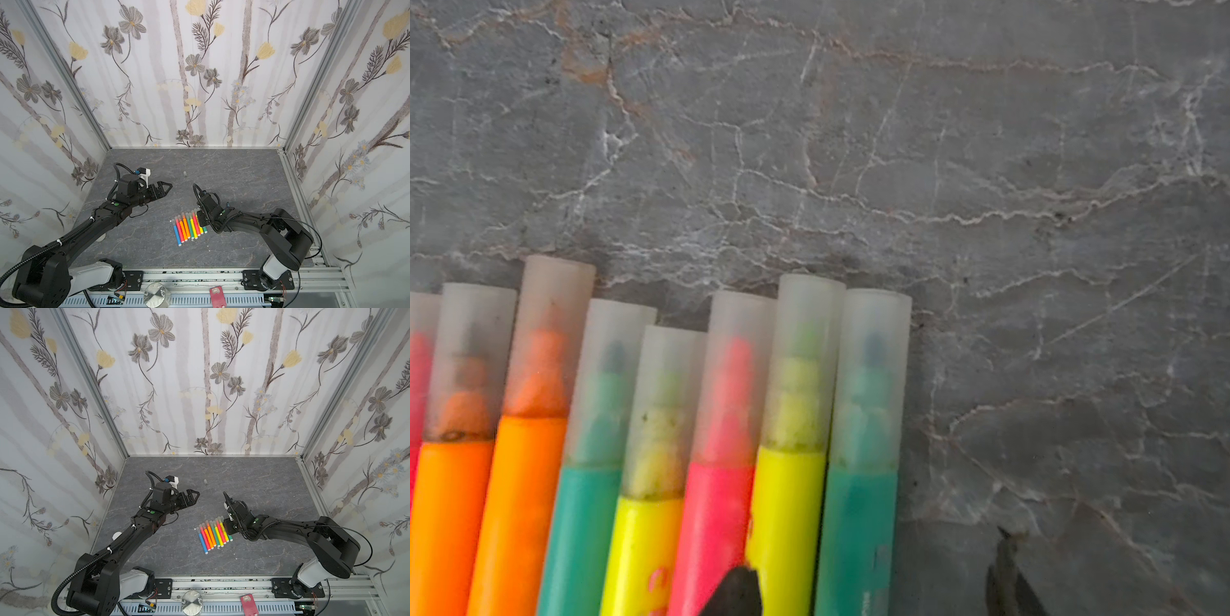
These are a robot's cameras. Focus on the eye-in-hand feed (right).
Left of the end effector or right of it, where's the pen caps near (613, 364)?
The pen caps near (613, 364) lies to the gripper's left.
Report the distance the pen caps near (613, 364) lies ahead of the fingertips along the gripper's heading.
Depth-wise, along the approach, the pen caps near (613, 364) lies in front of the fingers by 1.8 inches.
